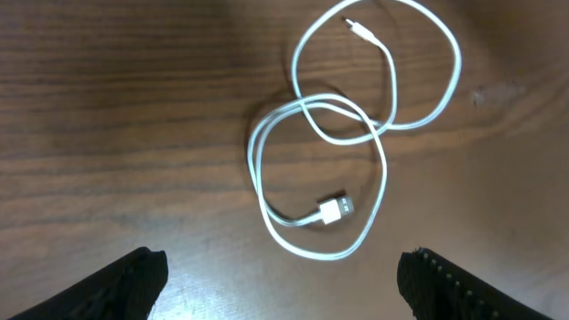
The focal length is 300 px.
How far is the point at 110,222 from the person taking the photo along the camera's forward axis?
0.17 meters

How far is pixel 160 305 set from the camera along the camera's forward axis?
178 millimetres

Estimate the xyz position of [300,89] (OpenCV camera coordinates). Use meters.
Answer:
(0.012, -0.051, 0.215)

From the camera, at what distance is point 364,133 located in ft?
0.77

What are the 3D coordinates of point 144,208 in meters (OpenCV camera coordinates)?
(-0.083, 0.028, 0.176)

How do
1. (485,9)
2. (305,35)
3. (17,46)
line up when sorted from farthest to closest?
(485,9)
(305,35)
(17,46)

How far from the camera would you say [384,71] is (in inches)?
9.61

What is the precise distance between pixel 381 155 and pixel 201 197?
0.14 m

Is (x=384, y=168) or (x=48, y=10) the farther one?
(x=384, y=168)

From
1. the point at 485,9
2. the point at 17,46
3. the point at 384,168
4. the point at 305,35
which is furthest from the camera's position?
the point at 485,9

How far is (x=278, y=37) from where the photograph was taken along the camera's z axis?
20.9cm

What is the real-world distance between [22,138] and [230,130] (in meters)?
0.11

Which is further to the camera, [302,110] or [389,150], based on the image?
[389,150]

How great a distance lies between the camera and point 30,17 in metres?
0.16

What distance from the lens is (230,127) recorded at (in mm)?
196

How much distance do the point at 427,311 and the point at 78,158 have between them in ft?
0.59

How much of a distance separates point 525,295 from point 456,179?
161mm

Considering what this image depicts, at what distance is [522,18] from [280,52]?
28.7cm

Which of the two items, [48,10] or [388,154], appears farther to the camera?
[388,154]

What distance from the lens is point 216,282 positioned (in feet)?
0.63

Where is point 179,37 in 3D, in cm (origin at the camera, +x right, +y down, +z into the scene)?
(-6.5, -7.7, 18.5)

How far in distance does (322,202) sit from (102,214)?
14.1 centimetres

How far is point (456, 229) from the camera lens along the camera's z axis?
27.3cm
